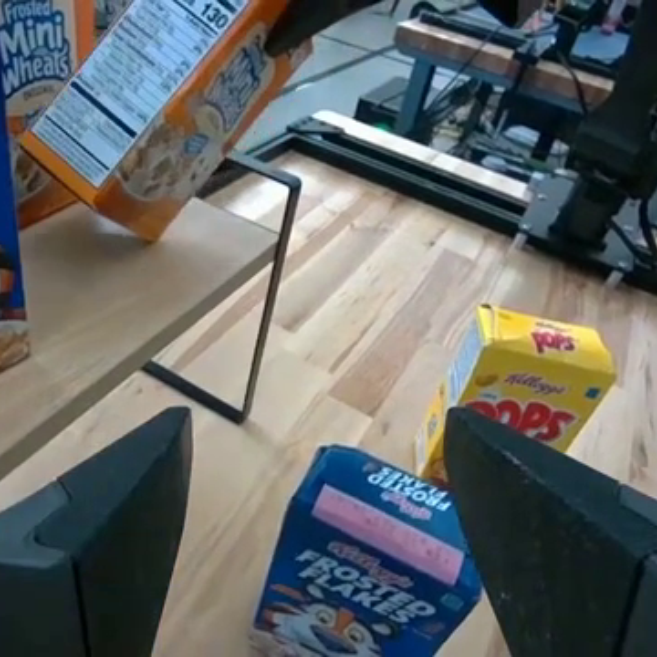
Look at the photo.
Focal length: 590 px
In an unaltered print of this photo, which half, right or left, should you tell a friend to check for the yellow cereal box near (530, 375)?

right

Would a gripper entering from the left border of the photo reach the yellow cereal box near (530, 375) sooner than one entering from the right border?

no

